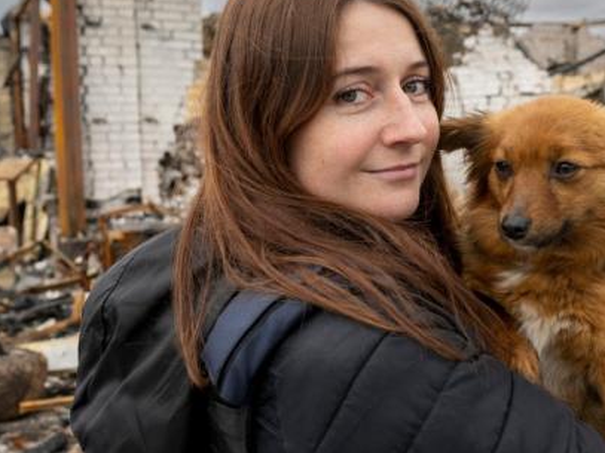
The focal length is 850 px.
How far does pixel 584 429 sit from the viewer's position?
3.74ft

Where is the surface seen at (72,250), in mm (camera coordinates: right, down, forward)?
(-2357, 243, 9225)

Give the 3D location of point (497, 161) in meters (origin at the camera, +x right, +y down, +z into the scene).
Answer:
(0.53, -0.18, 2.25)

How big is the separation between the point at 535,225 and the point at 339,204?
2.80 feet

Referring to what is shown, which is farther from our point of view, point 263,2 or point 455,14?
point 455,14

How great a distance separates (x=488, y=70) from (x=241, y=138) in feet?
32.2

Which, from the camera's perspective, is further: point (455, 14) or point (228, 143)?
point (455, 14)

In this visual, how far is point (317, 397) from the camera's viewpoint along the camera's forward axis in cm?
105

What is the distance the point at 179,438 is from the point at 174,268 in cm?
25

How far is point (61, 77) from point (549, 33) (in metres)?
15.5

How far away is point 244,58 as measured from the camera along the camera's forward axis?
1.31m

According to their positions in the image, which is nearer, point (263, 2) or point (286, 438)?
point (286, 438)

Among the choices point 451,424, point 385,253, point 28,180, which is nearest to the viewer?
point 451,424

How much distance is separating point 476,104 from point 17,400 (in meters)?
6.91

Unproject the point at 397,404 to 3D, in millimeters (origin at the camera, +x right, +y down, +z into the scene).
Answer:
(117, 218, 1032)

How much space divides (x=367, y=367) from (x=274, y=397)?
0.14 metres

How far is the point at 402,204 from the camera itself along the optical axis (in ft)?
4.48

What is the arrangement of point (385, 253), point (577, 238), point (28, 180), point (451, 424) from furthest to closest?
1. point (28, 180)
2. point (577, 238)
3. point (385, 253)
4. point (451, 424)

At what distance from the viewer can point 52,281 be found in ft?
30.2

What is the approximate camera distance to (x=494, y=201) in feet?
7.29

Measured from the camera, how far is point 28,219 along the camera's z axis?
436 inches

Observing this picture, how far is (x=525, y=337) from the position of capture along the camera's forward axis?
189 cm

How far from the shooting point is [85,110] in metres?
9.28
